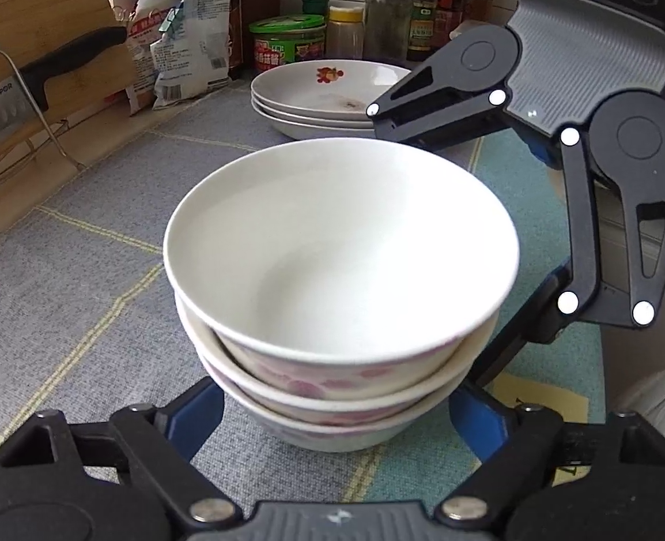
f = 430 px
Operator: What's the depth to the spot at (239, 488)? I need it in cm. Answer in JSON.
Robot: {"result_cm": 15.1}
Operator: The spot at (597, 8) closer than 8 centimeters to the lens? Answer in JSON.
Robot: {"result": false}
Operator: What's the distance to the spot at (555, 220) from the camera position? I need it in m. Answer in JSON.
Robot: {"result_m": 0.304}
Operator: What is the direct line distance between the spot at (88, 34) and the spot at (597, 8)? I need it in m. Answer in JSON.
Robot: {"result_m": 0.403}
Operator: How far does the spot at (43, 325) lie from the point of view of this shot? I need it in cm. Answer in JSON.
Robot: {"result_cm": 20.5}
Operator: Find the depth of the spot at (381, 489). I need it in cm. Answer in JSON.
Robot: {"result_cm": 15.4}
